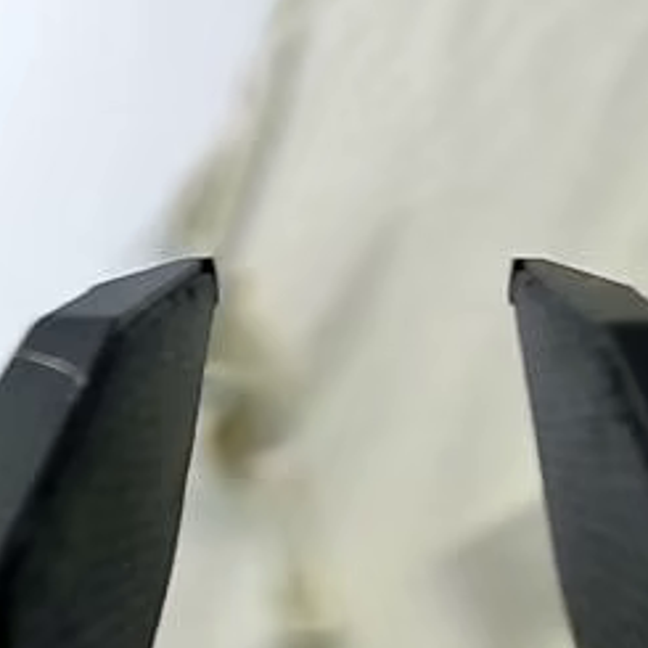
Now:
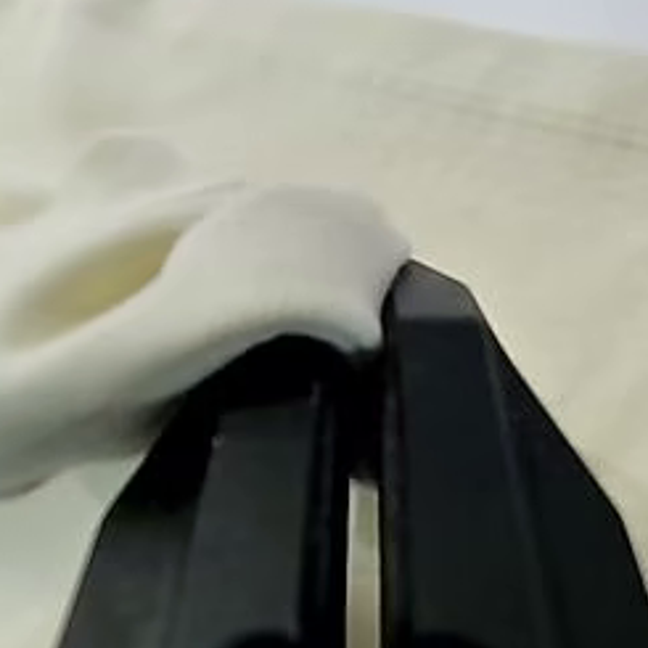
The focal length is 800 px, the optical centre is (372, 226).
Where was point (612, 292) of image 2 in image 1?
out of view
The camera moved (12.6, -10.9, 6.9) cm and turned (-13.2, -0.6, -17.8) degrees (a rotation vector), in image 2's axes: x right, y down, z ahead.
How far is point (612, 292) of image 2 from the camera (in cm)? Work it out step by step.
Same point in image 1: out of view, so can't triangulate
Depth by eye ~ 13.6 cm
